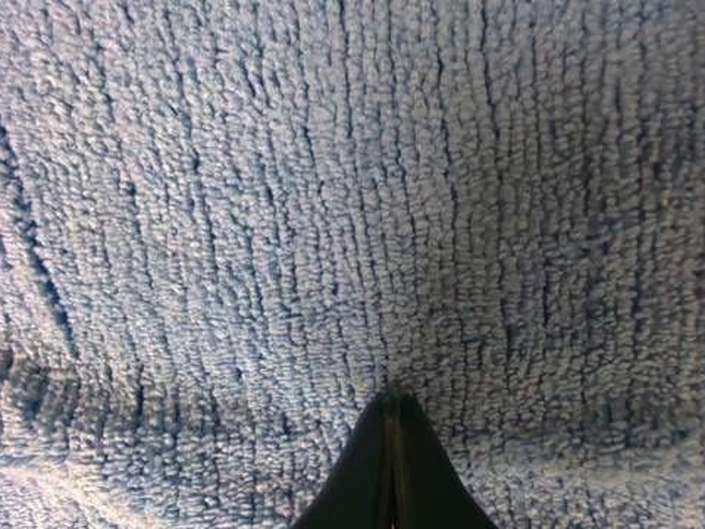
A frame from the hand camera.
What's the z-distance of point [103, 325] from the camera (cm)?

Approximately 10.0cm.

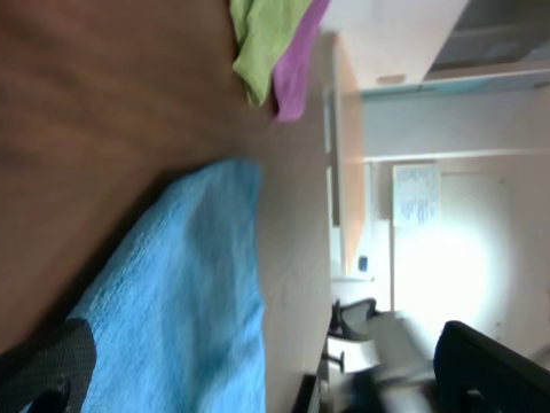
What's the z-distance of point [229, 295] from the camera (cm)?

Approximately 30.9cm.

